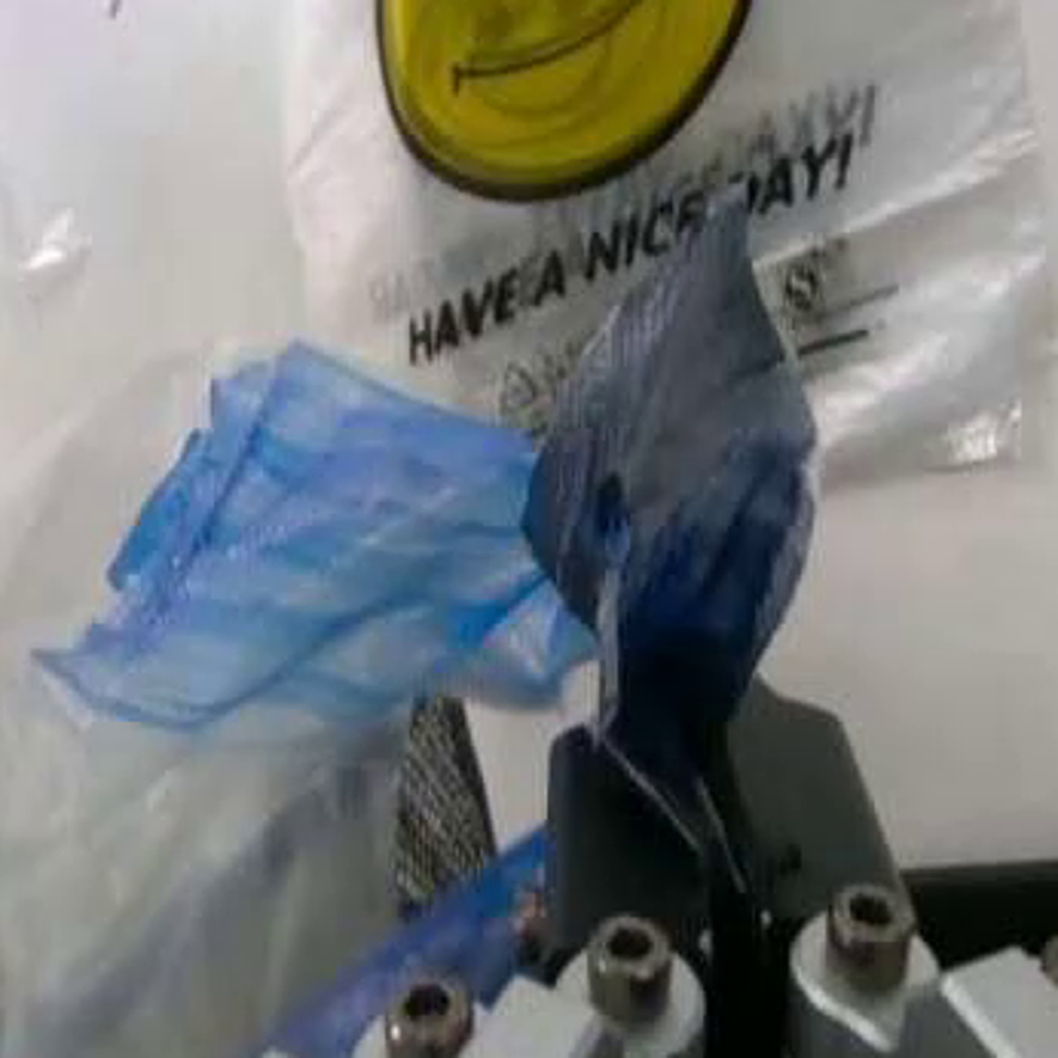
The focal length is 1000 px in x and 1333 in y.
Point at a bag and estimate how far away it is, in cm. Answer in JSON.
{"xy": [481, 93], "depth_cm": 41.0}
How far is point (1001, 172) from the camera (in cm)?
37.9
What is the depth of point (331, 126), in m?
0.449
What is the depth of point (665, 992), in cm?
9.0
